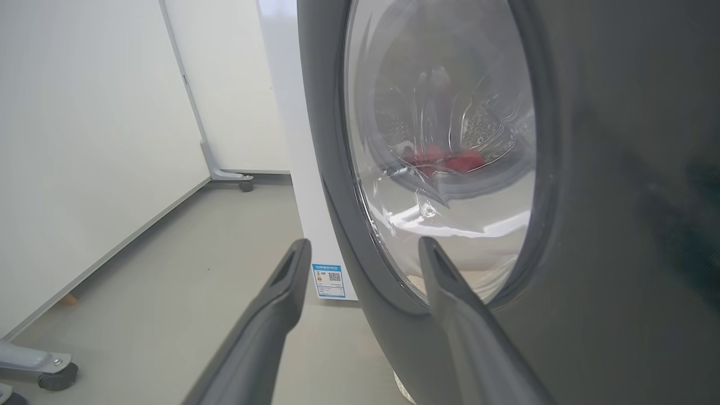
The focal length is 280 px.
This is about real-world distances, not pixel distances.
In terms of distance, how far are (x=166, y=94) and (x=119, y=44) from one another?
18.9 centimetres

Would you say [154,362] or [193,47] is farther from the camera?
[193,47]

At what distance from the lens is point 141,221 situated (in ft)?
2.934

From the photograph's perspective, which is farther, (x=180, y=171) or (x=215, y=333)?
(x=180, y=171)

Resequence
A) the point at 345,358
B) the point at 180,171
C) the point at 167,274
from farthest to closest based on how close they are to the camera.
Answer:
the point at 180,171 → the point at 167,274 → the point at 345,358

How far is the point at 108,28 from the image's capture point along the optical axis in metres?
0.714

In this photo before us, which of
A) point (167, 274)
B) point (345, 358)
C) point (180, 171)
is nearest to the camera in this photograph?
point (345, 358)

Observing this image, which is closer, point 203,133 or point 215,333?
point 215,333

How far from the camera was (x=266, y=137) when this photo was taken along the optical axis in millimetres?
1046

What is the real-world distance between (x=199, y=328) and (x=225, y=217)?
0.474 metres

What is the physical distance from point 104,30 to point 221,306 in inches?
31.77

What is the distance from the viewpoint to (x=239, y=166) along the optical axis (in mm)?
1134

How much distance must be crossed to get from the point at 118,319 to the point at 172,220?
1.444 feet

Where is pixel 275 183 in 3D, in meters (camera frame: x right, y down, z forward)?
(-0.357, -0.068, 1.202)

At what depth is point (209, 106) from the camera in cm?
101.0

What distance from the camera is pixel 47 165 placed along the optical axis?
0.631 meters

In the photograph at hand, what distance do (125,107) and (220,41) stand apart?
353 millimetres

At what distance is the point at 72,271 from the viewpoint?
0.706 metres

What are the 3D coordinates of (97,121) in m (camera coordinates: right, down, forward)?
(-0.716, -0.216, 0.728)

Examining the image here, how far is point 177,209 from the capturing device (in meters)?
1.082

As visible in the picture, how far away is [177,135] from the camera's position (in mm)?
981

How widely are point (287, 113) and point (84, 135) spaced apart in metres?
0.682

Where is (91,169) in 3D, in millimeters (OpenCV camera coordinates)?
(-729, -82, 728)
